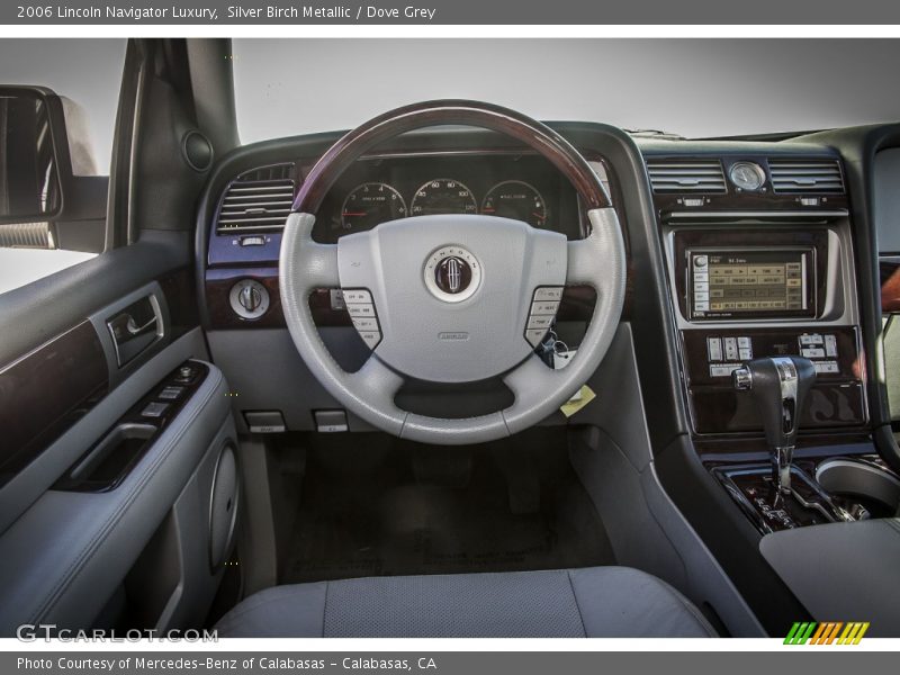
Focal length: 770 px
Estimate depth: the gear shift lever. (in metres) 0.909
How long would the instrument cluster be if I held it up to a ruler, in metres? 0.358
check: width of the steering wheel center airbag cover < 0.1 m? nope
Width across the gray leather steering wheel grip, please. (in metres) 0.402
What's the distance to the gray leather steering wheel grip from the camera position, in metres? 0.902
